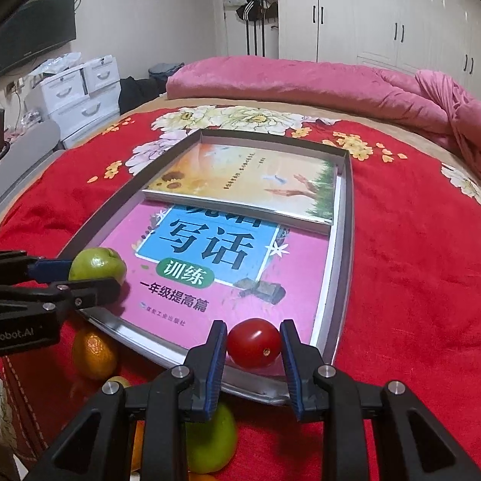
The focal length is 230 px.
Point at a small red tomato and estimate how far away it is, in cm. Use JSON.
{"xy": [254, 343], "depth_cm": 10.5}
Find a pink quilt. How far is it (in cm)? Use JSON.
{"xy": [333, 88], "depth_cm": 47.3}
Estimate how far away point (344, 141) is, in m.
0.327
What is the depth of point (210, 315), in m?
0.158
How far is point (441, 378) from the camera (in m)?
0.119
